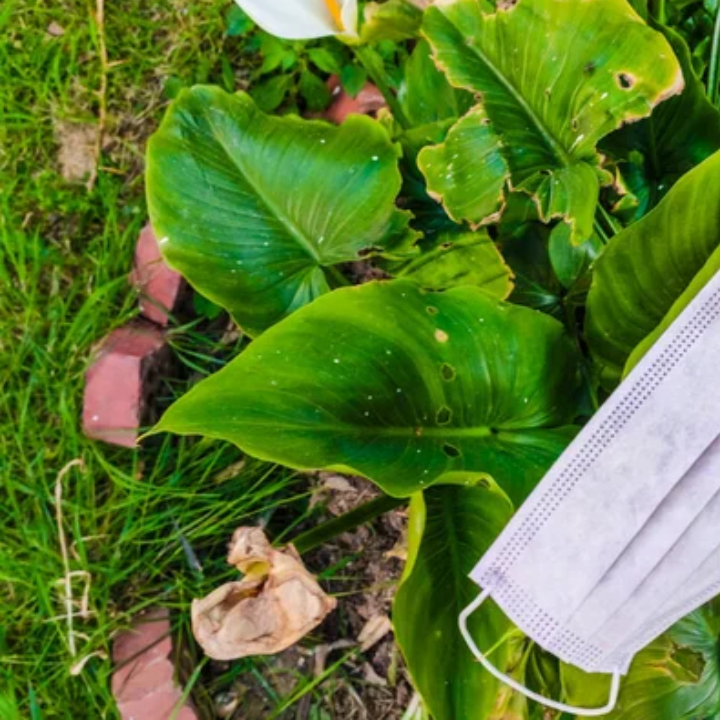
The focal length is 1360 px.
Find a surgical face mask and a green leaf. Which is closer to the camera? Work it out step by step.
Surgical face mask: at (686, 469), depth ≈ 54.5 cm
Green leaf: at (396, 389), depth ≈ 60.4 cm
Depths: 54.5 < 60.4
Closer to the camera: surgical face mask
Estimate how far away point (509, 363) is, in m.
0.62
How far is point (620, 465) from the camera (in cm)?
54.3
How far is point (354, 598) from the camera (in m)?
0.78
